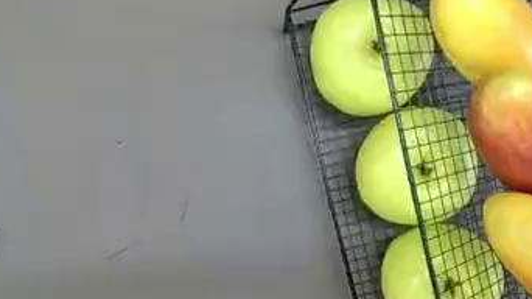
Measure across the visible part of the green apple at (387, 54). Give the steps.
Physical size ~ 10.9 cm
Endpoints: (310, 54), (433, 54)
Size in pixels = 433 - 310 = 123 px
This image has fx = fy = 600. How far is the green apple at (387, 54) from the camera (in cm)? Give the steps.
Depth = focal length * physical size / size in pixels = 600 * 10.9 / 123 = 53.2 cm
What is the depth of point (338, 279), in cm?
63.5
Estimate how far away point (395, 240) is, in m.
0.587
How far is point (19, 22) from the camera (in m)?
0.610
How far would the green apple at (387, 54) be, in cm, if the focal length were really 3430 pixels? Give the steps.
Depth = focal length * physical size / size in pixels = 3430 * 10.9 / 123 = 304.0 cm
